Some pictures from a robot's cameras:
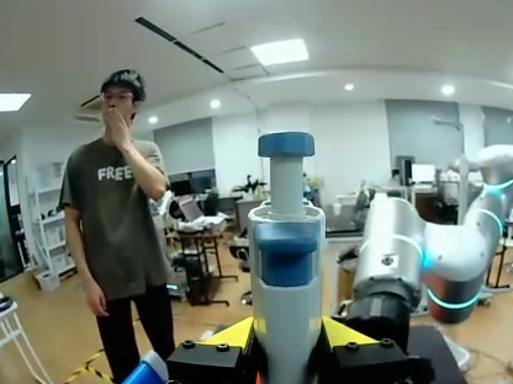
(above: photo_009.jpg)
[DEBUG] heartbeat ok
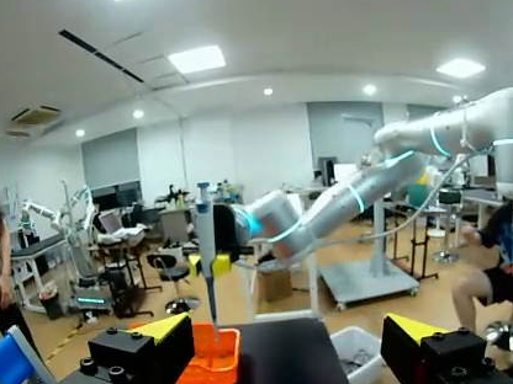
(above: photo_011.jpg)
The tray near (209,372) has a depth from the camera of 43 cm.
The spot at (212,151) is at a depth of 518 cm.
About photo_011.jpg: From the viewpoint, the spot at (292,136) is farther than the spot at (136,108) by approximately 124 cm.
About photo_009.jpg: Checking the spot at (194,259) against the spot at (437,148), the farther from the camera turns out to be the spot at (437,148).
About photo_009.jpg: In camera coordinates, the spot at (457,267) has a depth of 28 cm.
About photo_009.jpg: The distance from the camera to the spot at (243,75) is 360 cm.
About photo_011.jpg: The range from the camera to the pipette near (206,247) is 39 cm.
